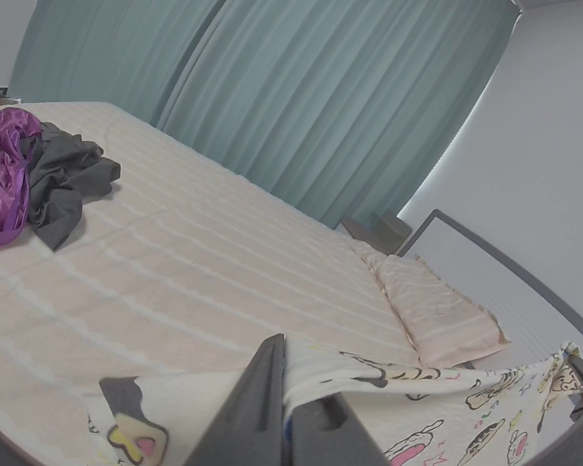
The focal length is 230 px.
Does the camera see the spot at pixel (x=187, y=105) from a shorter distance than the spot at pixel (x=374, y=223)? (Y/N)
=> Y.
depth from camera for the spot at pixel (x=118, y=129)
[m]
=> About 0.74 m.
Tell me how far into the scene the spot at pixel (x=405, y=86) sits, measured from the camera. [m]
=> About 1.25 m.
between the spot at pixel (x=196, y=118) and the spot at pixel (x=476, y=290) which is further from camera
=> The spot at pixel (x=196, y=118).
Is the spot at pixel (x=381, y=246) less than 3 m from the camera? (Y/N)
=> Y.
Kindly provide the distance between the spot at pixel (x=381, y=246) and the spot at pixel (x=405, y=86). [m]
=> About 1.08 m.
